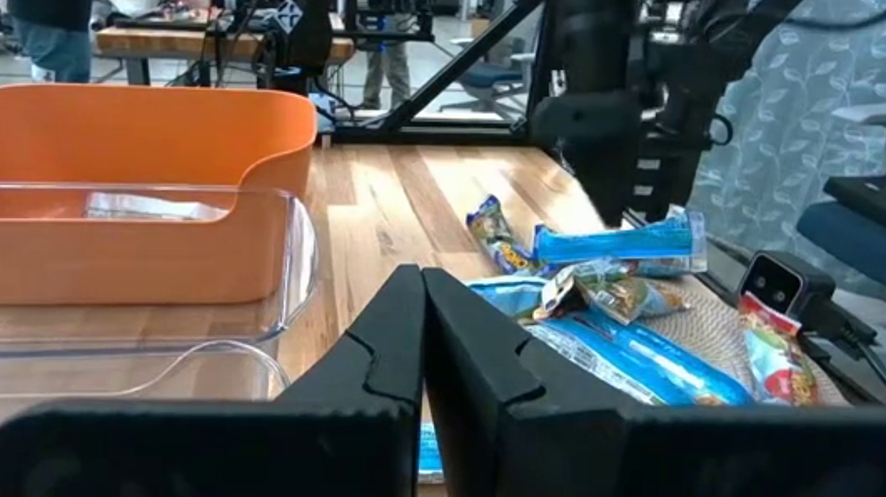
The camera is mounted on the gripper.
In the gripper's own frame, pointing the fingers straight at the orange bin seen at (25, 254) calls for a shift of 24.0 centimetres left and 9.5 centimetres down.
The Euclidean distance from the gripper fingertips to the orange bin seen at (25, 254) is 33.8 centimetres.
